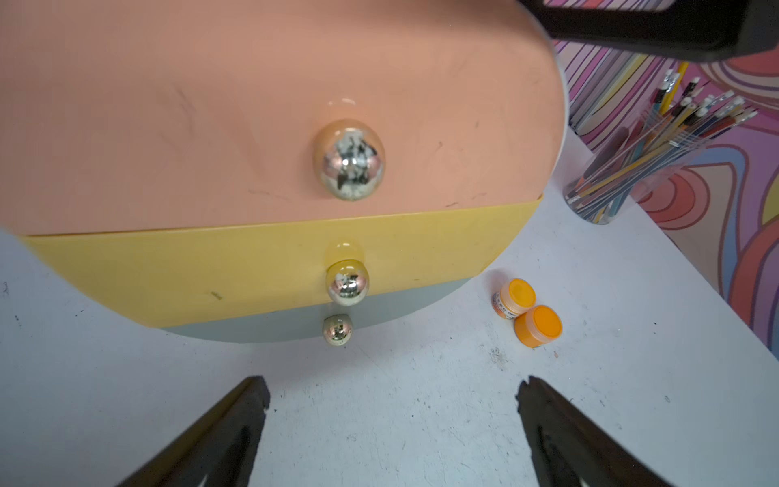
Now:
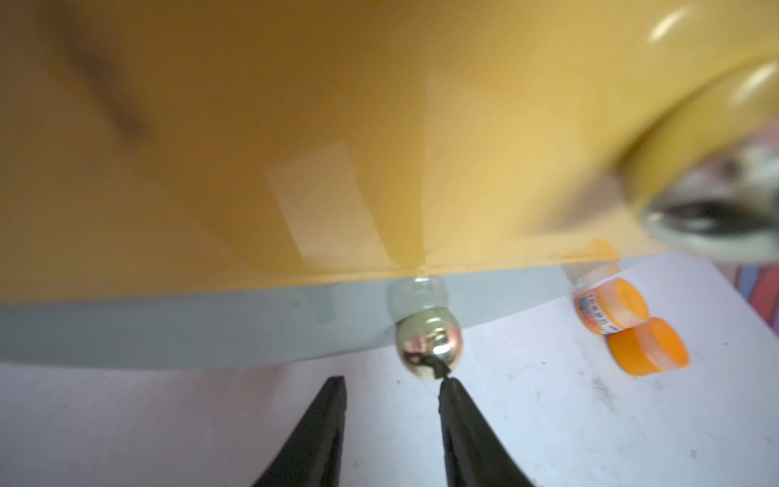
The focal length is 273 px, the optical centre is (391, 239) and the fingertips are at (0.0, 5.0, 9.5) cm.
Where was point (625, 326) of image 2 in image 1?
[518, 312]
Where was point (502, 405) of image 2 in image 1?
[412, 362]
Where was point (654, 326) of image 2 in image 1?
[537, 311]
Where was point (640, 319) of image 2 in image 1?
[525, 306]
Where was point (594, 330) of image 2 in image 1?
[502, 316]
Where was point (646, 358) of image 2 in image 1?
[530, 333]
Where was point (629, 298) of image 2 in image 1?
[517, 291]
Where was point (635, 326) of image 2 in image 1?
[526, 312]
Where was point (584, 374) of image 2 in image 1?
[484, 346]
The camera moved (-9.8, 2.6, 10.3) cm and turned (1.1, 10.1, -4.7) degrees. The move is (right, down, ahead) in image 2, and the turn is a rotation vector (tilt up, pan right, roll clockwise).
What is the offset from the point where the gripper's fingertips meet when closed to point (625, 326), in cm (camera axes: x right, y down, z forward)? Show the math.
Match in image 1: (518, 312)
Lens distortion: small
Without the rotation = (518, 312) rotated by (-1.1, -10.1, 4.7) degrees = (458, 321)
Parallax in x = 458 - 625 = -167 px
Pixels from centre = 458 - 391 = 67 px
Depth = (focal length * move right - pixels from centre * move ahead) / parallax = (273 * (-9.8) - 67 * 10.3) / (-167) = (-2675.4 - 690.1) / (-167) = -3365.5 / (-167) = 20.2 cm
Right of the camera: about 17.4 cm
Down from the camera: about 6.1 cm
From the fingertips = (right, down, depth) - fingertips = (17.4, 6.1, 20.2) - (0.0, 5.0, 9.5) = (17.4, 1.1, 10.7) cm
Between the fingers? no
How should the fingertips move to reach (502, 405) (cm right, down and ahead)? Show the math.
Match in image 1: (412, 362)
Lens distortion: small
Without the rotation = (412, 362) rotated by (-1.1, -10.1, 4.7) degrees = (353, 368)
Parallax in x = 353 - 502 = -149 px
Pixels from centre = 353 - 391 = -38 px
Depth = (focal length * move right - pixels from centre * move ahead) / parallax = (273 * (-9.8) - (-38) * 10.3) / (-149) = (-2675.4 - (-391.4)) / (-149) = -2284 / (-149) = 15.3 cm
Right of the camera: about 6.3 cm
Down from the camera: about 8.7 cm
From the fingertips = (right, down, depth) - fingertips = (6.3, 8.7, 15.3) - (0.0, 5.0, 9.5) = (6.3, 3.7, 5.8) cm
Between the fingers? no
